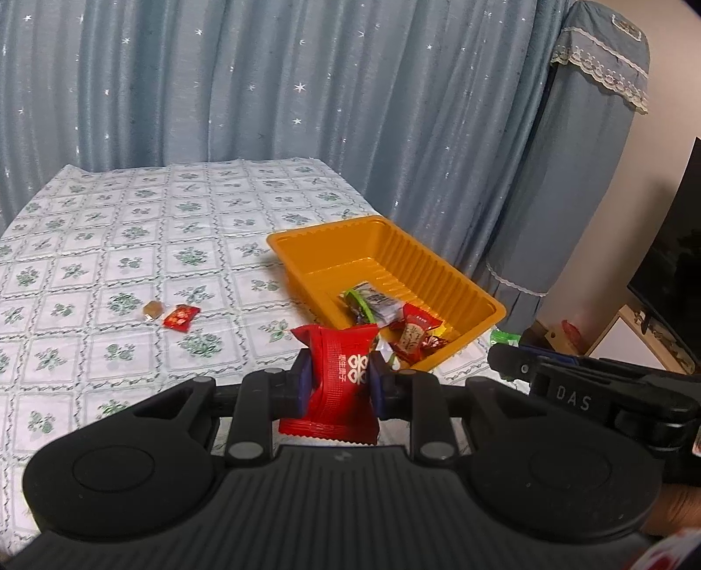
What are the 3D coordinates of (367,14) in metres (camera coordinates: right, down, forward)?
(0.079, -0.811, 0.770)

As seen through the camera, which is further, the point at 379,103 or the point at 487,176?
the point at 487,176

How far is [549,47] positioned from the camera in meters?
0.88

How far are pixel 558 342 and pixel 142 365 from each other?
157.5 cm

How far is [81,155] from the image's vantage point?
0.64 metres

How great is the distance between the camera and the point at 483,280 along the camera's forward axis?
57.29 inches

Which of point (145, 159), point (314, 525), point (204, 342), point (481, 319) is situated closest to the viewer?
point (314, 525)

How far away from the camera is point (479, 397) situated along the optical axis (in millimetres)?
84

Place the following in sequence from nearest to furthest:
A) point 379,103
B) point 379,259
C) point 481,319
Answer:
point 481,319, point 379,259, point 379,103

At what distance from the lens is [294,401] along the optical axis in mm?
99

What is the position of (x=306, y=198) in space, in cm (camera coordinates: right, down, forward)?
(-7.7, -17.1, 69.8)

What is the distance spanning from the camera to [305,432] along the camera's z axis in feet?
0.43

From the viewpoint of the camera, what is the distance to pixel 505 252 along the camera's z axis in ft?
4.32

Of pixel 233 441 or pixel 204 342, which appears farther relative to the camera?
pixel 204 342

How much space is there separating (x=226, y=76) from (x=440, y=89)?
732 millimetres

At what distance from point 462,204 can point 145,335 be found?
4.406 feet

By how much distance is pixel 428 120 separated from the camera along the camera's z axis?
1040 millimetres

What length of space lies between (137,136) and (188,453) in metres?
0.98

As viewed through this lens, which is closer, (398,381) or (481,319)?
(398,381)

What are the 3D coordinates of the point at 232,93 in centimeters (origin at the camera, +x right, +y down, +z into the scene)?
(-29.9, -50.3, 76.1)

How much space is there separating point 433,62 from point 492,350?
39.63 inches

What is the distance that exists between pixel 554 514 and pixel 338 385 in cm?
10.6

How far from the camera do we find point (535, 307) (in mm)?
1388
